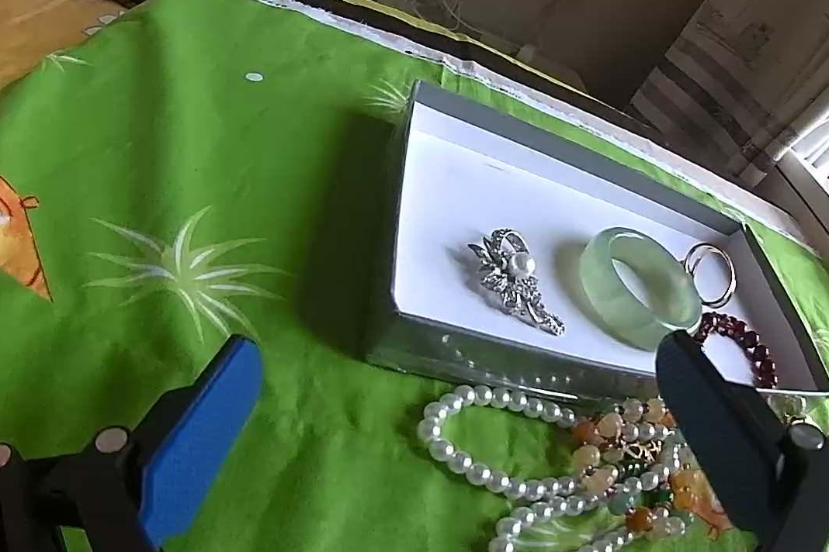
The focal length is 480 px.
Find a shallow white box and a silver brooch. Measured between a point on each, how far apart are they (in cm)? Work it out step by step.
Shallow white box: pixel (480, 172), depth ≈ 27.8 cm
Silver brooch: pixel (506, 263), depth ≈ 21.2 cm
Offset in the image plane ≈ 4.6 cm
Depth offset = 27.8 − 21.2 = 6.6 cm
Total distance = √(offset in the image plane² + depth offset²) = √(4.6² + 6.6²) = 8.0 cm
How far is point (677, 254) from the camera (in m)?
0.317
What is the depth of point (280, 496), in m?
0.110
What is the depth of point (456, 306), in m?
0.193
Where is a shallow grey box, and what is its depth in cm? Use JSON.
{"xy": [523, 357], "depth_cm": 15.8}
